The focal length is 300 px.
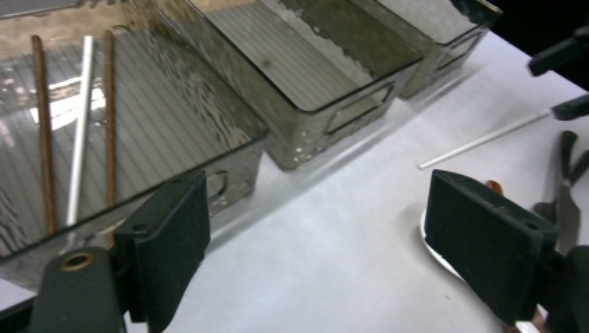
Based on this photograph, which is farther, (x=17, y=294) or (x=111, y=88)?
(x=111, y=88)

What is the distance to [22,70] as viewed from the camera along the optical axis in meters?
0.272

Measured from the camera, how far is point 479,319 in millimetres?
227

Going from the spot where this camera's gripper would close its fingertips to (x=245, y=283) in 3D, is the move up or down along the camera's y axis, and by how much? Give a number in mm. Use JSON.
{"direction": "down", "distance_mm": 75}

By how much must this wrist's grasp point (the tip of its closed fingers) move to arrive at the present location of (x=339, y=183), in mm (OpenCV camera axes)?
(32, 9, 159)

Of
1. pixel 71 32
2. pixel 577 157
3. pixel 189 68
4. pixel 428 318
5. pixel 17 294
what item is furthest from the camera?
pixel 577 157

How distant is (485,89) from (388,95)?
0.209 metres

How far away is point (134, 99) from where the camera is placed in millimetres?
277

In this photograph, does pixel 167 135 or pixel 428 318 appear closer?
pixel 428 318

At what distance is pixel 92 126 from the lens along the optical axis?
252 millimetres

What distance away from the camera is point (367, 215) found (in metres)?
0.259

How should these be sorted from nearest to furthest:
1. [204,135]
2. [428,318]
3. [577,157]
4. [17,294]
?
[17,294]
[428,318]
[204,135]
[577,157]

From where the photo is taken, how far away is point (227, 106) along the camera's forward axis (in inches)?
8.80

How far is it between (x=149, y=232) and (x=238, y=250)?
0.539 ft

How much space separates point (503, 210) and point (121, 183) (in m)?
0.242

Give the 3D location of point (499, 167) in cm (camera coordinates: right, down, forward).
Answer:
(22.5, 0.1, 32.5)

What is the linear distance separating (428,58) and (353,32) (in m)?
0.083

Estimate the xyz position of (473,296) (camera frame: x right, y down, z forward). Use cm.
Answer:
(14.3, 10.3, 23.7)

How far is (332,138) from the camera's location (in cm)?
27.2

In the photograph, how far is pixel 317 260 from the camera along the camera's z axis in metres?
0.229

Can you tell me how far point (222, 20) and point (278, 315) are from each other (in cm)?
33.8

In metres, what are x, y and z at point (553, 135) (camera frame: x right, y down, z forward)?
(0.329, -0.039, 0.376)

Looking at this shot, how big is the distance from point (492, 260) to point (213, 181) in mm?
151

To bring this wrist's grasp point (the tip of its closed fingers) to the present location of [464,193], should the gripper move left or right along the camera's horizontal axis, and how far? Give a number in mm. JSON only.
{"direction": "right", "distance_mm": 36}

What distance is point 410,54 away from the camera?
28.2 centimetres

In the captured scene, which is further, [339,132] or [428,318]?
[339,132]

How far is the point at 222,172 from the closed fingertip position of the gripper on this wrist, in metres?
0.092
